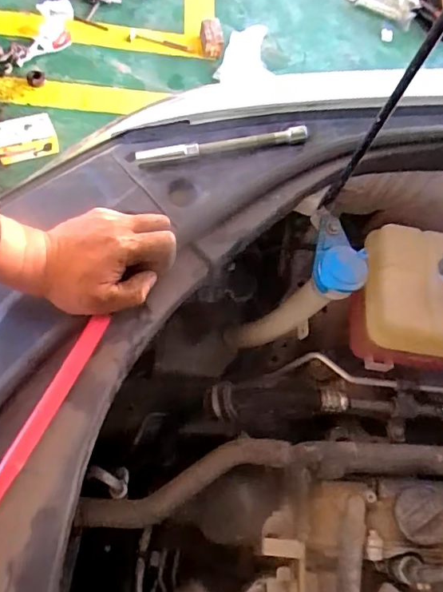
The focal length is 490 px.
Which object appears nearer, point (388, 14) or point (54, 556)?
point (54, 556)

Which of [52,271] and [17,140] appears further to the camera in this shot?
[17,140]

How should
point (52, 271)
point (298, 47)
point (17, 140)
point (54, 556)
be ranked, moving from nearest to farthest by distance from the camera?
point (54, 556) → point (52, 271) → point (17, 140) → point (298, 47)

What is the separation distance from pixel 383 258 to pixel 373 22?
2110 mm

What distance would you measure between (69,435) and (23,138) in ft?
4.101

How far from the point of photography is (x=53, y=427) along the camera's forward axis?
1.285 feet

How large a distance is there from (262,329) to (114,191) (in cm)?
26.0

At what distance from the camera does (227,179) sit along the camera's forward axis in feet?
1.639

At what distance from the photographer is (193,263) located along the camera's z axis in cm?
46.2

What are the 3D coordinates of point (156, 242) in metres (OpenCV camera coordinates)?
(-0.057, -0.047, 0.425)

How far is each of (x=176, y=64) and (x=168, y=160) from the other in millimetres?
1372

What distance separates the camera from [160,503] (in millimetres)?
512

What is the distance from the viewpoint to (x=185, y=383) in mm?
720

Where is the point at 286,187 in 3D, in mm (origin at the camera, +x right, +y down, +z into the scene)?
(67, -111, 496)

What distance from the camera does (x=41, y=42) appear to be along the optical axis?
1527mm

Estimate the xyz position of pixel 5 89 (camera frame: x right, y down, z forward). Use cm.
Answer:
(-67.8, -64.8, 152.2)

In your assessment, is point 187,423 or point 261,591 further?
point 187,423

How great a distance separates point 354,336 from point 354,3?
2.236 metres

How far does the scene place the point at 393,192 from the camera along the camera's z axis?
57.9 centimetres

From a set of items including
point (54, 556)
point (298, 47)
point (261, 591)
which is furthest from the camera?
point (298, 47)

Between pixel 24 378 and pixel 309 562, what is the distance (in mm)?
363

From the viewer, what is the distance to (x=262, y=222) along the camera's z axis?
1.588 ft

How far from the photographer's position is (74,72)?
157.0 cm
